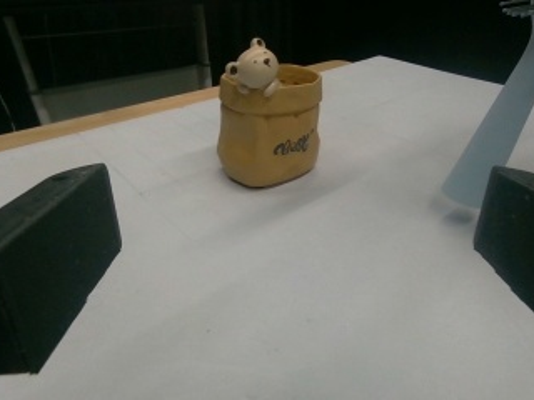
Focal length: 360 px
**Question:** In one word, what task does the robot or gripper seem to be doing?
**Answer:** Grasping

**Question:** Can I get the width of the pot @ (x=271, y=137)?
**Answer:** Best guess: 2.9 inches.

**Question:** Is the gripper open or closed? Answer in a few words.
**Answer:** It is open.

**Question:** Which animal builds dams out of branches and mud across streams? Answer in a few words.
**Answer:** The beaver

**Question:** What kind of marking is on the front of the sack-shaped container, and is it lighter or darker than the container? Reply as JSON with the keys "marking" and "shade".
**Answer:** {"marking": "cursive-style lettering", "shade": "darker"}

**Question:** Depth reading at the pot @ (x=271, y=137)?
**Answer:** Its depth is about 10.3 inches.

